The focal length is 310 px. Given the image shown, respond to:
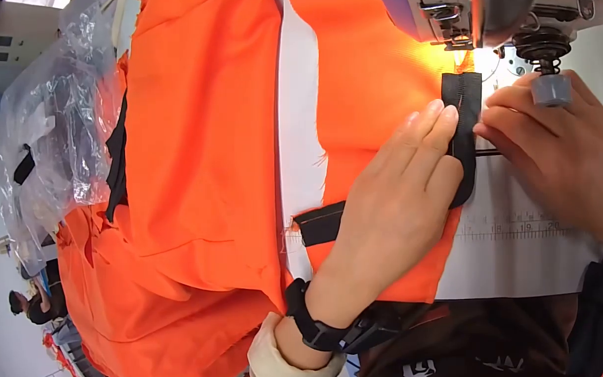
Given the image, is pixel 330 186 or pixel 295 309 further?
pixel 330 186

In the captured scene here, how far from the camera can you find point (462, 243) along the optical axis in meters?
0.219

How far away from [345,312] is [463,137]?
16.5 centimetres

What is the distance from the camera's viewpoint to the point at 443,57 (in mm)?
204

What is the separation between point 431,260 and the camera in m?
0.229

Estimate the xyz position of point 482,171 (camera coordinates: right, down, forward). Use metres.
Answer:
(0.139, -0.014, 0.207)

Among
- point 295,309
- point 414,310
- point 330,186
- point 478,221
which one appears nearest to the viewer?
point 478,221

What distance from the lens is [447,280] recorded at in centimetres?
22.8

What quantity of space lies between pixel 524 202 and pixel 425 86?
12.3 cm

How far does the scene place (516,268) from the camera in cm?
19.6

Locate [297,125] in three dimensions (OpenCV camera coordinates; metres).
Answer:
(-0.005, -0.059, 0.285)

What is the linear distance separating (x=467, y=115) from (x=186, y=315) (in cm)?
59.0

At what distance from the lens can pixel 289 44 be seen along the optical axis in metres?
0.283

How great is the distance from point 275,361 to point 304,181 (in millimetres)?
175

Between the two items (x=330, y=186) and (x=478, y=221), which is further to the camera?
(x=330, y=186)

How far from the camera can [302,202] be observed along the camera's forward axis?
0.292m

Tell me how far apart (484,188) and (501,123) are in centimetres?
7.3

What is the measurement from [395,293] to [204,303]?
0.457 metres

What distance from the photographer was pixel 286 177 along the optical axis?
0.299m

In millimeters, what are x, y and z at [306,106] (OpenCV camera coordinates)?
(3, -76, 277)

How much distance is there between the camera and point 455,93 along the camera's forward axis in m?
0.202

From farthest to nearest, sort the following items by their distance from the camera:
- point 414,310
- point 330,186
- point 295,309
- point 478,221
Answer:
point 414,310, point 330,186, point 295,309, point 478,221
